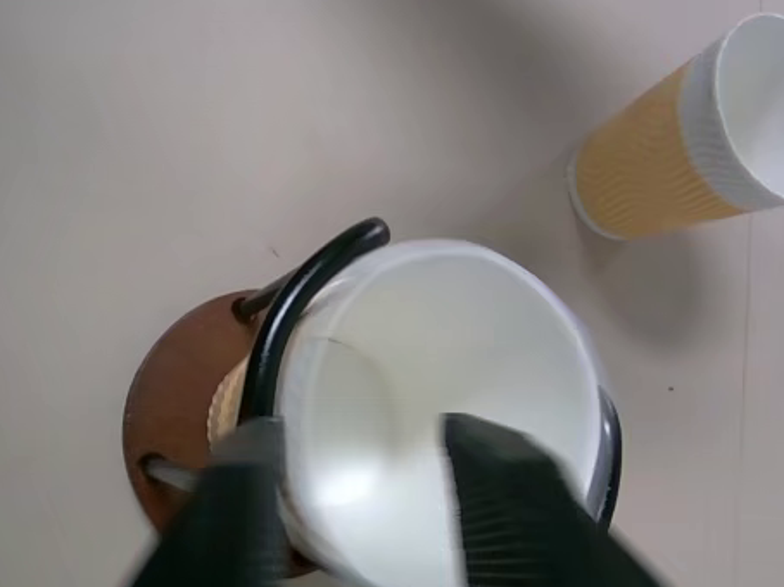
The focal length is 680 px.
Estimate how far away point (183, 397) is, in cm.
24.8
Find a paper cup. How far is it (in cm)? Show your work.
Pixel: (655, 154)
Edges: (690, 62), (722, 216)
Span in pixels = sqrt((722 - 690)^2 + (216 - 62)^2) = 157 px
Actual span ≈ 6.1 cm
Depth = focal length * actual span / span in pixels = 680 * 6.1 / 157 = 26.4 cm
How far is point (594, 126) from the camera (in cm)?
33.4
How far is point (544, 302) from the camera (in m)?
0.150
